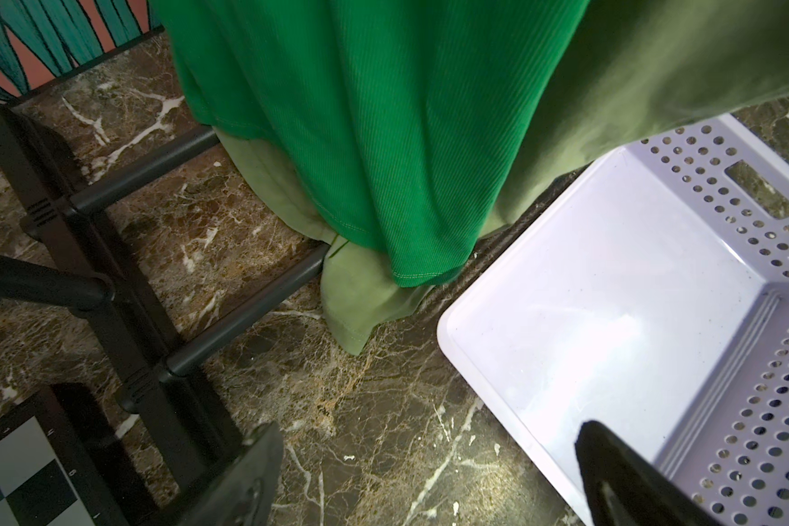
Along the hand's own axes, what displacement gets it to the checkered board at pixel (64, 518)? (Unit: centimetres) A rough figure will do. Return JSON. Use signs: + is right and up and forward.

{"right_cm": -24, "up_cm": -15, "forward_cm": 5}

